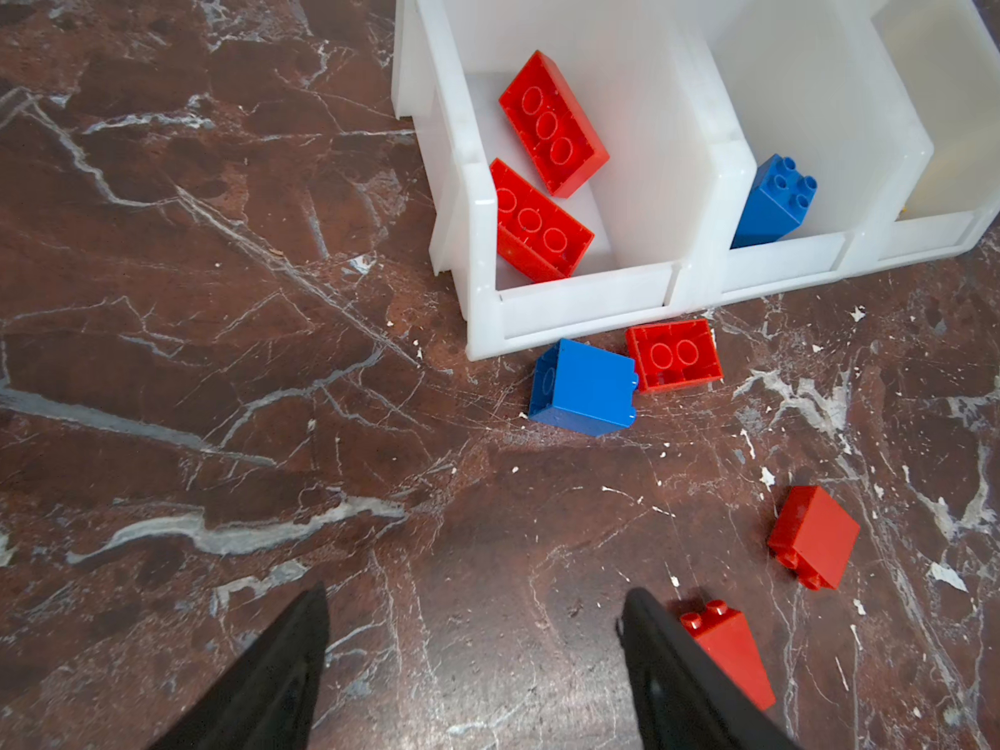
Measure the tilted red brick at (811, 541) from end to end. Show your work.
True size ≈ 4.4 cm
Endpoints: (797, 576), (831, 497)
Apparent size = √((831 − 797)² + (576 − 497)²) = 86 px
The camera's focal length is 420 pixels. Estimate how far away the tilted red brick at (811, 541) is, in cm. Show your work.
Depth = focal length × true size ÷ apparent size = 420 × 4.4 ÷ 86 = 21.5 cm
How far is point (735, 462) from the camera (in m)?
0.239
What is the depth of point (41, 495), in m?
0.163
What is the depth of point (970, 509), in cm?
27.1
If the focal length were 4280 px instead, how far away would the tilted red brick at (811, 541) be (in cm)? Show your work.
Depth = focal length × true size ÷ apparent size = 4280 × 4.4 ÷ 86 = 219.0 cm
